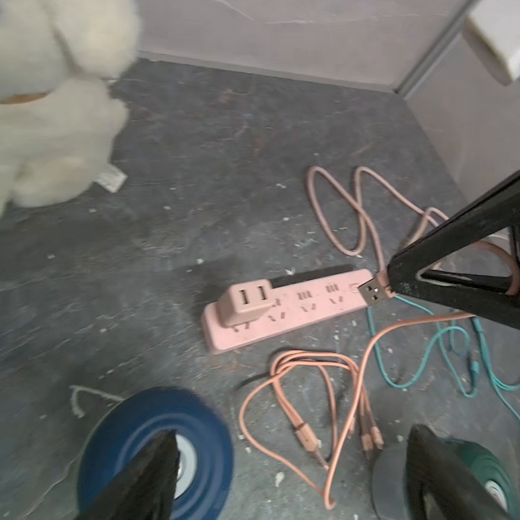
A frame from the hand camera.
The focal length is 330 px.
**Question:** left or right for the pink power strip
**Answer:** Right, no doubt.

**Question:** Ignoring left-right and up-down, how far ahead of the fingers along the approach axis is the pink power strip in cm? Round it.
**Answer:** Approx. 25 centimeters.

